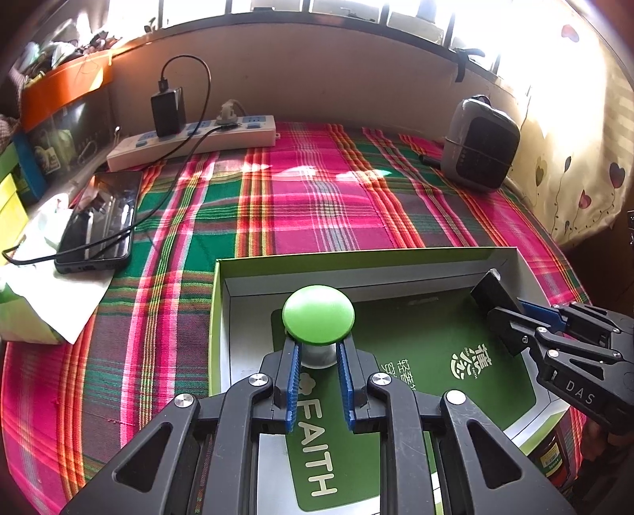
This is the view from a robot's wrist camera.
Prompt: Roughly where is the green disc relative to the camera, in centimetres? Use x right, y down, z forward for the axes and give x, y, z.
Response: (0.1, 2.1, 11.2)

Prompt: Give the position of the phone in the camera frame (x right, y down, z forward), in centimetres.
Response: (-20.4, -6.9, 17.5)

